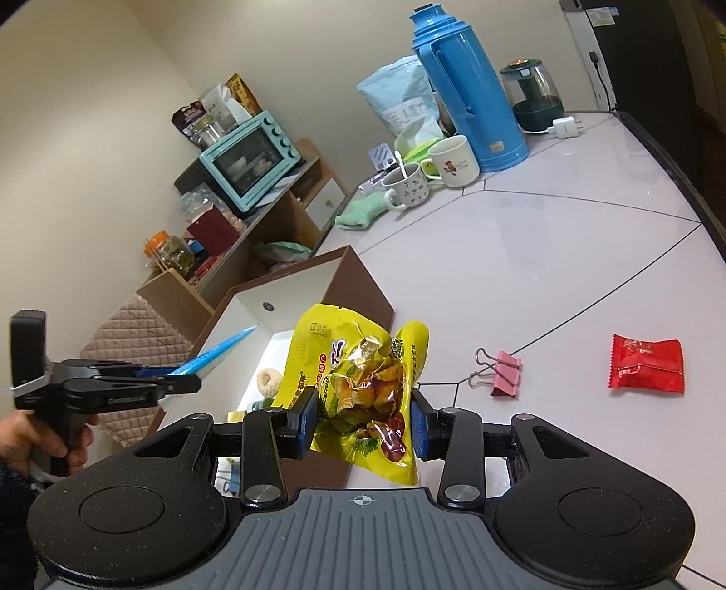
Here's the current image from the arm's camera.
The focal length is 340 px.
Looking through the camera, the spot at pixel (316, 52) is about 40.8 inches away.
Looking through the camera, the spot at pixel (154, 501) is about 1.9 inches away.
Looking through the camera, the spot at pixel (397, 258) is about 21.7 inches away.
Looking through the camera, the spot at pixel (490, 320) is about 14.3 inches away.
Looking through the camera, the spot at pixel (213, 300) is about 51.8 inches away.
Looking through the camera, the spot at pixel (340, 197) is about 59.2 inches away.
